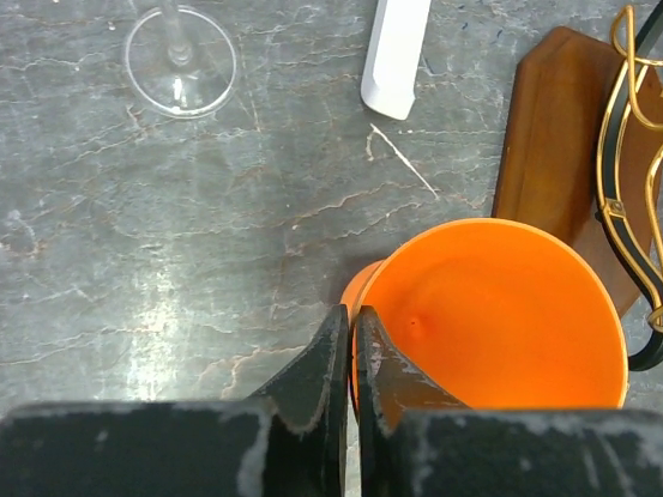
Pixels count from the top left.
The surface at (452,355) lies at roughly 199 millimeters from the camera.
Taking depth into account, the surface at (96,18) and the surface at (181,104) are 67 millimeters apart.
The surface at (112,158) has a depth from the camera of 282 millimeters.
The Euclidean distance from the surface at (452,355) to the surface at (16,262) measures 243 millimeters.
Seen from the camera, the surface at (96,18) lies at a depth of 282 millimeters.
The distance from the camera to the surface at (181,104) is 290 millimeters.
